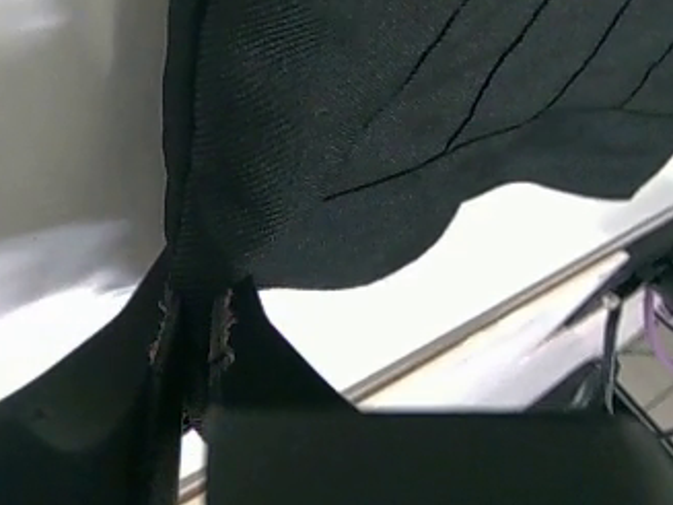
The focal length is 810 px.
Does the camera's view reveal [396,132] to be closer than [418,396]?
Yes

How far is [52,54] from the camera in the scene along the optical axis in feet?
0.35

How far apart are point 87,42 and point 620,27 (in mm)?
153

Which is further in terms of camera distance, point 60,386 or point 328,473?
point 60,386

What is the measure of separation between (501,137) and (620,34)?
0.04 metres

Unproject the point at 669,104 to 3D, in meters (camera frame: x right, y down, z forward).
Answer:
(0.114, -0.052, 0.289)

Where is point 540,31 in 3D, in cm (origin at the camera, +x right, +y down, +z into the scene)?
(4.6, -5.0, 18.7)

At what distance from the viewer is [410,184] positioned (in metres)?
0.21

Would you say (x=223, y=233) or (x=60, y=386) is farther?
(x=223, y=233)

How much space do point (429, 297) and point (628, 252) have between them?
207 mm

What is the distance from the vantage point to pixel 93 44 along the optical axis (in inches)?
4.35

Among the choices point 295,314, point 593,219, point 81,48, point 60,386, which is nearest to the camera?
point 60,386

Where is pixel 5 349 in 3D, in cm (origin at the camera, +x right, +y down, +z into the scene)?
(-6.8, 2.0, 16.1)

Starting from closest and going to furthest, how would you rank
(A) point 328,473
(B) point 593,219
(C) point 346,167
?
(A) point 328,473 < (C) point 346,167 < (B) point 593,219

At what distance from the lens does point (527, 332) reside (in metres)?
0.49

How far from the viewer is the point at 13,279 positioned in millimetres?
144

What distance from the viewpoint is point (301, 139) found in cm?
15.0

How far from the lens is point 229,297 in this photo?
116 mm

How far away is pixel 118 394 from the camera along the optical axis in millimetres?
81

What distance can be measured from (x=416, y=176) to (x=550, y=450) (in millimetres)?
172

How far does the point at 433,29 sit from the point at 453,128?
44mm

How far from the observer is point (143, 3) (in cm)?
11.1

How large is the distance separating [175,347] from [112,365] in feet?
0.05
